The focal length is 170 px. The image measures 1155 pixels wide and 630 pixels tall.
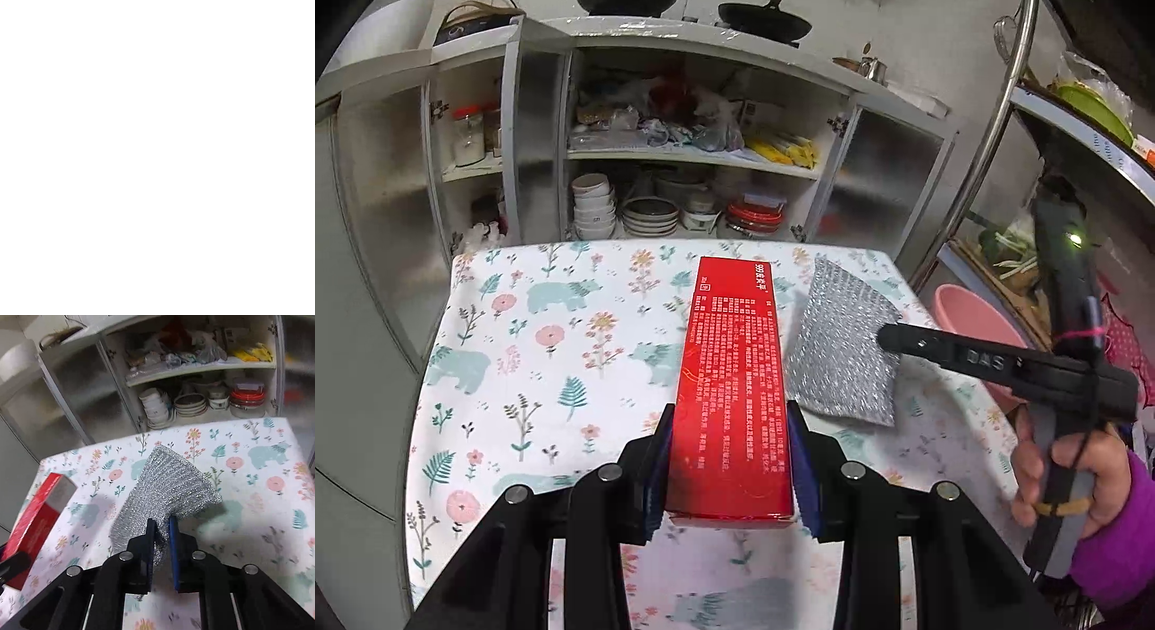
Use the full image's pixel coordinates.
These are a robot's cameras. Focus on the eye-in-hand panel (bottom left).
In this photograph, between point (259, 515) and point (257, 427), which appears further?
point (257, 427)

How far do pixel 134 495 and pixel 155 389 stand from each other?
0.909 m

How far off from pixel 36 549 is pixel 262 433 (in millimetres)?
320

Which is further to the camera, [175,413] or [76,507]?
[175,413]

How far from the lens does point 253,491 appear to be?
17.2 cm

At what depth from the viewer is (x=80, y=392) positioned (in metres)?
0.498

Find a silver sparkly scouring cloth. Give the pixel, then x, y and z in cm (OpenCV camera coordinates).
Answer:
(169, 486), at (1.0, 1.3, 14.7)

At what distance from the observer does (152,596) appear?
134 mm

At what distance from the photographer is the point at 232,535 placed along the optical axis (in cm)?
15.1

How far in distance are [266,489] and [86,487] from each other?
0.258m

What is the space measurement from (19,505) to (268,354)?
134.4 cm

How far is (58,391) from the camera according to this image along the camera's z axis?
40.5cm

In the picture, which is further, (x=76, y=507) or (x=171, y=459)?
(x=76, y=507)

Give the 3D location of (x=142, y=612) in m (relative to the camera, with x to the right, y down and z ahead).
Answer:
(-0.016, 0.134, 0.125)

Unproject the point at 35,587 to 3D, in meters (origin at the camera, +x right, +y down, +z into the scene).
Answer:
(-0.182, 0.166, 0.162)

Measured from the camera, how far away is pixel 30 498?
29.8 cm

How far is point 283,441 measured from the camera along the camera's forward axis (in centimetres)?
19.1

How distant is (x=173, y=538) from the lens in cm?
9.4
